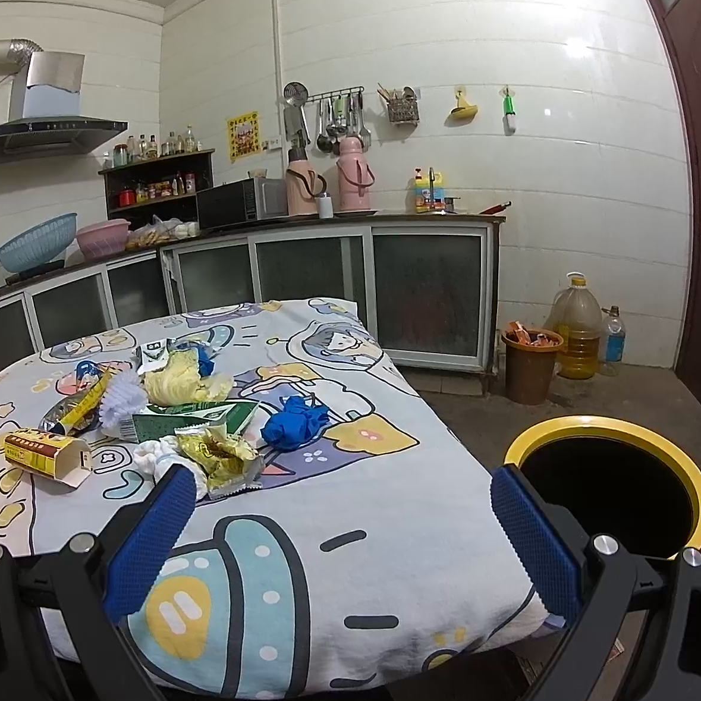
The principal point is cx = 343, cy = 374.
Compute the position of the blue scrap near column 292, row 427 relative to the camera in centimeters. Axis convention: x right, y down, z forward.
=> (-4.7, 6.0, 33.0)
